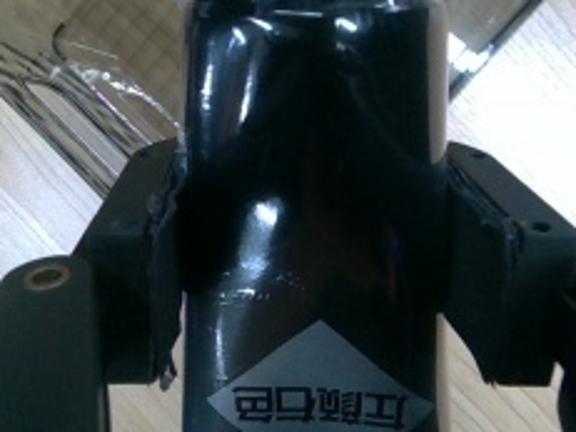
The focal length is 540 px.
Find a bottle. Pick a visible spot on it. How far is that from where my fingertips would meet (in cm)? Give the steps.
Where the fingertips would meet: pixel (303, 181), depth ≈ 11.2 cm
Bottle: pixel (310, 258), depth ≈ 7.7 cm
Forward = object depth − fingertip depth = 7.7 − 11.2 = -3.5 cm
Right of the fingertips ≈ -0.2 cm
Down from the fingertips ≈ 0.9 cm
Straight-line distance = √(forward² + right² + down²) = √((-3.5)² + (-0.2)² + 0.9²) = 3.6 cm
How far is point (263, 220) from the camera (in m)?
0.078
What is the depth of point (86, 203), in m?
0.258
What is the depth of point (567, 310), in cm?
7.1
